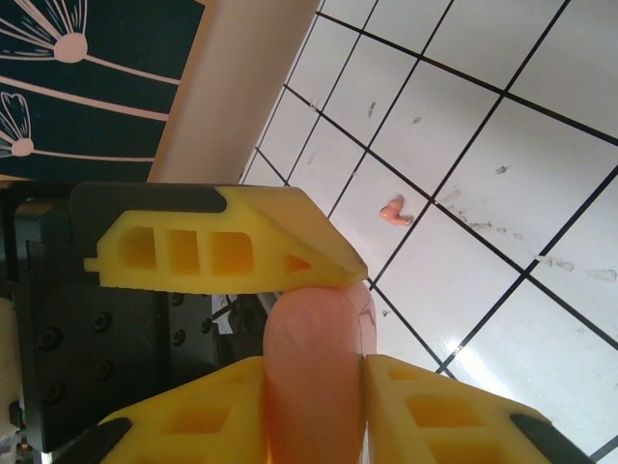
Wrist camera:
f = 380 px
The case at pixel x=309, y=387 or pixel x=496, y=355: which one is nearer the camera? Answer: case at pixel x=309, y=387
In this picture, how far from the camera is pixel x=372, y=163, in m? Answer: 0.396
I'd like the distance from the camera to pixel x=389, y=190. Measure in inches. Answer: 14.7
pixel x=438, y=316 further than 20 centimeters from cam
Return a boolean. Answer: true
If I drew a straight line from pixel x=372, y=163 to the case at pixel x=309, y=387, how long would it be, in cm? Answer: 34.1
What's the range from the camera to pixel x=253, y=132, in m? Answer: 0.589
